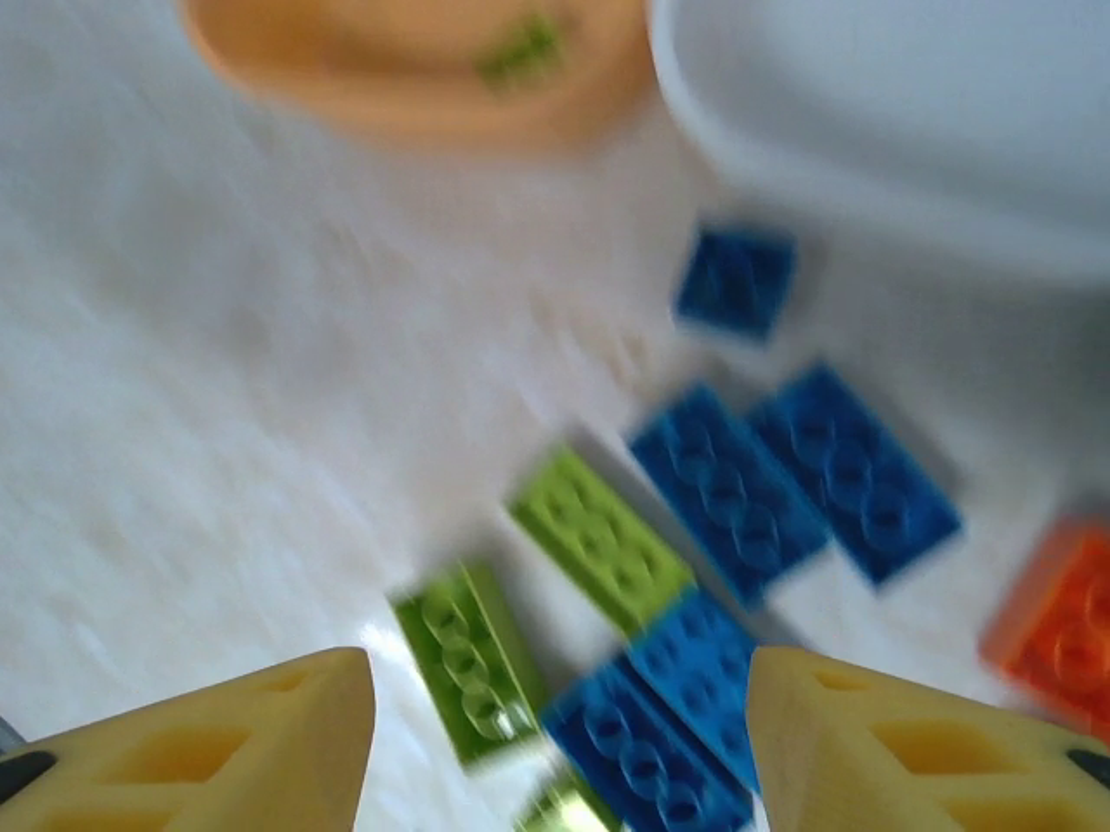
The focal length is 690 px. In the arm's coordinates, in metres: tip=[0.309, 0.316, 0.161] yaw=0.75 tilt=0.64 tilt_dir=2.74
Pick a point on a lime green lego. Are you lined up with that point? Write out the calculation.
Lime green lego: pixel (630, 572)
Going straight down, the gripper lands at: (674, 581)
Gap right in the image ~ -0.014 m
Gap up in the image ~ 0.002 m
Image right, in the arm's axes = (cos(yaw), sin(yaw)) = (cos(0.75), sin(0.75)) = (0.732, 0.682)
Image up, in the arm's axes = (-sin(yaw), cos(yaw)) = (-0.682, 0.732)
Move = gap right * image right + gap up * image up = -0.014 * (0.732, 0.682) + 0.002 * (-0.682, 0.732) = (-0.012, -0.008) m
Target = tip + move = (0.309, 0.316) + (-0.012, -0.008) = (0.297, 0.308) m
Length of the move = sqrt((-0.012)**2 + (-0.008)**2) = 0.014 m
Lined up (within 0.02 m)? 0.014 < 0.02, so yes
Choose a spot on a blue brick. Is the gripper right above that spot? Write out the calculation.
Blue brick: pixel (741, 507)
Going straight down, the gripper lands at: (674, 581)
Gap right in the image ~ 0.022 m
Gap up in the image ~ 0.024 m
Image right, in the arm's axes = (cos(yaw), sin(yaw)) = (cos(0.75), sin(0.75)) = (0.732, 0.682)
Image up, in the arm's axes = (-sin(yaw), cos(yaw)) = (-0.682, 0.732)
Move = gap right * image right + gap up * image up = 0.022 * (0.732, 0.682) + 0.024 * (-0.682, 0.732) = (0.000, 0.033) m
Target = tip + move = (0.309, 0.316) + (0.000, 0.033) = (0.309, 0.349) m
Length of the move = sqrt(0.000**2 + 0.033**2) = 0.033 m
Lined up (within 0.02 m)? 0.033 >= 0.02, so no
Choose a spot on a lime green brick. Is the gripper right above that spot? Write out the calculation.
Lime green brick: pixel (568, 806)
Going straight down, the gripper lands at: (674, 581)
Gap right in the image ~ -0.032 m
Gap up in the image ~ -0.068 m
Image right, in the arm's axes = (cos(yaw), sin(yaw)) = (cos(0.75), sin(0.75)) = (0.732, 0.682)
Image up, in the arm's axes = (-sin(yaw), cos(yaw)) = (-0.682, 0.732)
Move = gap right * image right + gap up * image up = -0.032 * (0.732, 0.682) + (-0.068) * (-0.682, 0.732) = (0.023, -0.072) m
Target = tip + move = (0.309, 0.316) + (0.023, -0.072) = (0.332, 0.244) m
Length of the move = sqrt(0.023**2 + (-0.072)**2) = 0.076 m
Lined up (within 0.02 m)? 0.076 >= 0.02, so no
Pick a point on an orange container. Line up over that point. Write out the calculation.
Orange container: pixel (434, 73)
Going straight down, the gripper lands at: (674, 581)
Gap right in the image ~ -0.088 m
Gap up in the image ~ 0.194 m
Image right, in the arm's axes = (cos(yaw), sin(yaw)) = (cos(0.75), sin(0.75)) = (0.732, 0.682)
Image up, in the arm's axes = (-sin(yaw), cos(yaw)) = (-0.682, 0.732)
Move = gap right * image right + gap up * image up = -0.088 * (0.732, 0.682) + 0.194 * (-0.682, 0.732) = (-0.197, 0.082) m
Target = tip + move = (0.309, 0.316) + (-0.197, 0.082) = (0.112, 0.398) m
Length of the move = sqrt((-0.197)**2 + 0.082**2) = 0.213 m
Already lined up (within 0.02 m)? 0.213 >= 0.02, so no
